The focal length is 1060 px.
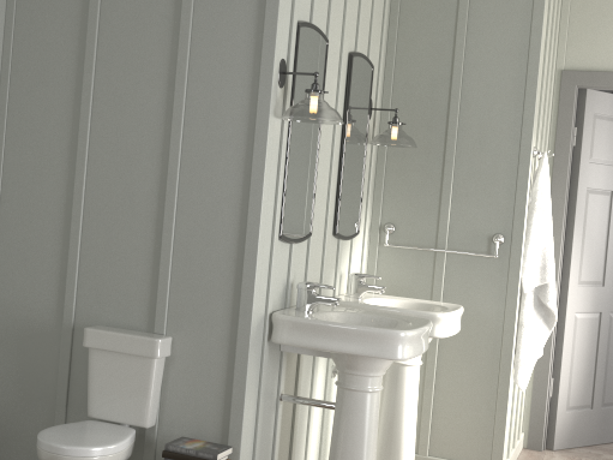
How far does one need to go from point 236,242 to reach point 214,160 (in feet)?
1.04

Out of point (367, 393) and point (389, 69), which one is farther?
point (389, 69)

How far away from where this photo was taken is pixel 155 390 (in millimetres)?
3941

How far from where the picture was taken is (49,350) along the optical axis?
417 centimetres

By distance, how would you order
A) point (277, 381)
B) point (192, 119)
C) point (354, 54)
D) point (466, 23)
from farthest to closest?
point (466, 23) → point (354, 54) → point (277, 381) → point (192, 119)

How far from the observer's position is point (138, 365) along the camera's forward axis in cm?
393

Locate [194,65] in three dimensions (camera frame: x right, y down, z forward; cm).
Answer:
(-42, -62, 398)

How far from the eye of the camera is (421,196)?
5.53 m

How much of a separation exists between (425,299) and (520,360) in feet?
1.80

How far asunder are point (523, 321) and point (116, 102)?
250 centimetres

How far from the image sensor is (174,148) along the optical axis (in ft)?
13.1

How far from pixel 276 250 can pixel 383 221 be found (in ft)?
5.18

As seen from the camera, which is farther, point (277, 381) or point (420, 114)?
point (420, 114)

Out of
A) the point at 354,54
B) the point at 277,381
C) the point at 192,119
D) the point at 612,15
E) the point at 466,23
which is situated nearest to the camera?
the point at 192,119

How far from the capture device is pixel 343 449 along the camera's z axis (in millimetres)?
4182

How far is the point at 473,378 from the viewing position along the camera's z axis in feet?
17.9

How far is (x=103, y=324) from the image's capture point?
4.10 m

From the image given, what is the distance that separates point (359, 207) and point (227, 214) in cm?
141

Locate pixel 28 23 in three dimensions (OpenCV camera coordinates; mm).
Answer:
(-1125, -838, 4189)

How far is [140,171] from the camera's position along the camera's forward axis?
4.05 meters

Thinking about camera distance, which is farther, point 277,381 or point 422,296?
point 422,296

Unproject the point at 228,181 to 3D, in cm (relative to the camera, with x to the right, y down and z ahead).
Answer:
(-29, -18, 394)

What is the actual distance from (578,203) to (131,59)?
3248 mm
